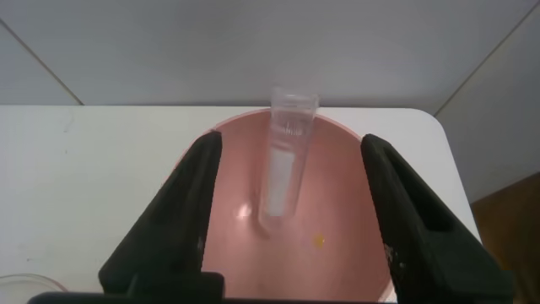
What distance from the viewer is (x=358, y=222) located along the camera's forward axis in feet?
0.661

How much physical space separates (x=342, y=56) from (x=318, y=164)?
0.099 meters

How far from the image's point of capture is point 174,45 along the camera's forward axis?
0.226 meters

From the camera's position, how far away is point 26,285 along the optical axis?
0.214 metres

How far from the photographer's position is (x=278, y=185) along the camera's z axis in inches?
8.64

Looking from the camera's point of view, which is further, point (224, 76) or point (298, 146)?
point (224, 76)

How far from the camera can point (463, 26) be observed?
216mm

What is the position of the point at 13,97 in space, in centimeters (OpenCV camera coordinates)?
(-26.6, -6.0, 28.3)

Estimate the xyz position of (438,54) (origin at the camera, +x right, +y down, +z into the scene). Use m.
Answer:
(0.151, -0.089, 0.241)

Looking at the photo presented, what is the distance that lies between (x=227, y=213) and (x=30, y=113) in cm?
24.7

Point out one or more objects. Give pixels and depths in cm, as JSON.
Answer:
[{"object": "pink bowl", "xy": [337, 253], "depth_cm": 21.0}, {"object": "emptied tube", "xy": [285, 169], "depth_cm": 21.7}]

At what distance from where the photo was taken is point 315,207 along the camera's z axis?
0.747ft

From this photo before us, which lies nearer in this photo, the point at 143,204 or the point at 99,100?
the point at 143,204

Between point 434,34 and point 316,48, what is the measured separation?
0.095 metres

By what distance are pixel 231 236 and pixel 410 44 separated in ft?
0.723

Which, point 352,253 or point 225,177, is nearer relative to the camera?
point 352,253

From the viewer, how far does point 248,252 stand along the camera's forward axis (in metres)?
0.221

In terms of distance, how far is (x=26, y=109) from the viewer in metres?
0.292
